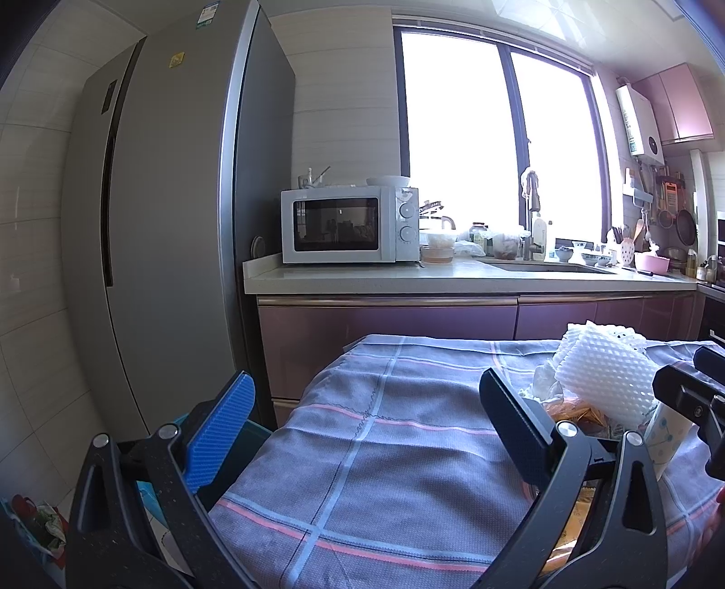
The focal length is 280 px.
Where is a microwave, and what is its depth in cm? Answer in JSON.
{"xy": [353, 224], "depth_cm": 86.7}
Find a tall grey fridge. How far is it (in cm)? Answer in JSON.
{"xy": [180, 150], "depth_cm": 54.0}
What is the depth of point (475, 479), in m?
0.184
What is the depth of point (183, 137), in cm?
53.2
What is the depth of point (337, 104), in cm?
110.3
